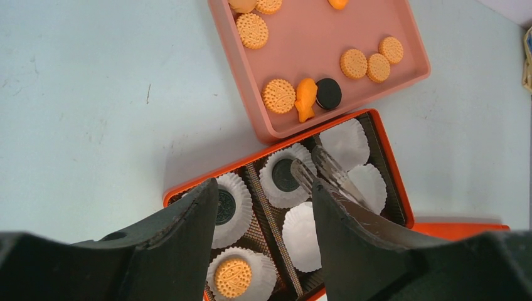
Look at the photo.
left/right shift for the pink tray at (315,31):
Right: 76mm.
the orange cookie at (280,92) forward distance from tips along the gripper's axis:
217mm.
the black cookie at (329,91) observed depth:
401mm.
the black cookie at (329,91) left-right relation to gripper:
Right.
hand lateral shift for the orange cookie at (280,92):
Right: 20mm.
